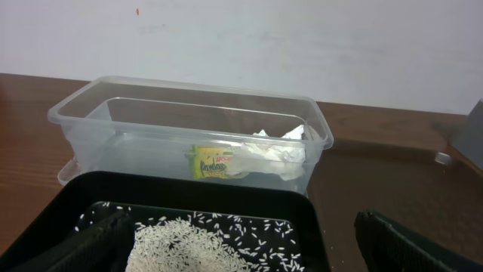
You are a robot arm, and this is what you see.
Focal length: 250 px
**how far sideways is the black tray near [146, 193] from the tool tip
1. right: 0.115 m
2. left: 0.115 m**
2. left: 0.115 m

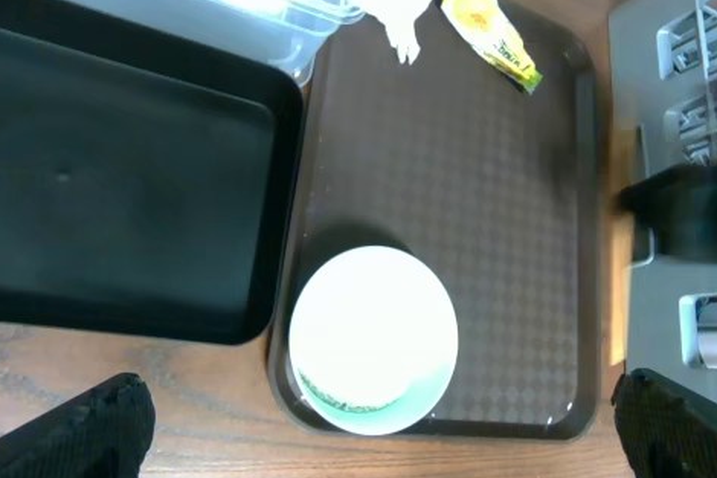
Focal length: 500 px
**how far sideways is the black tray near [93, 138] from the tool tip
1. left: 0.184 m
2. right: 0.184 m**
1. left: 0.184 m

